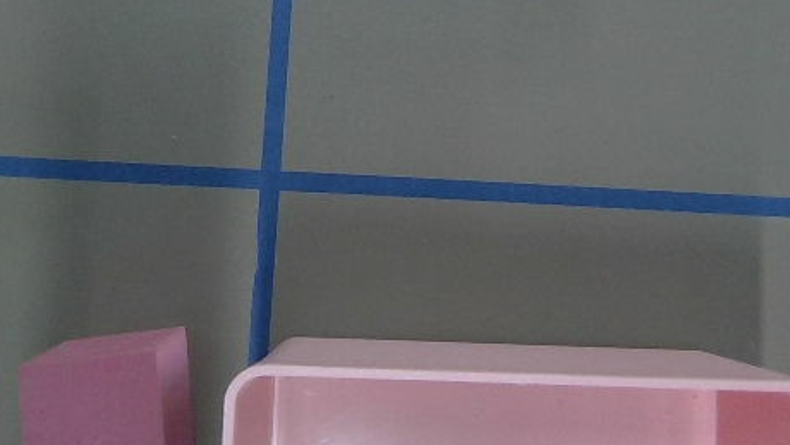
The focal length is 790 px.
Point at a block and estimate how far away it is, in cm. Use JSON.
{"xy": [105, 401], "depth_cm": 33.9}
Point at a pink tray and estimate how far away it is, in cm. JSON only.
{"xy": [364, 444], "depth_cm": 40.1}
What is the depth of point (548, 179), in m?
0.41
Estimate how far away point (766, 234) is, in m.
0.42
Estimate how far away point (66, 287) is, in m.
0.40
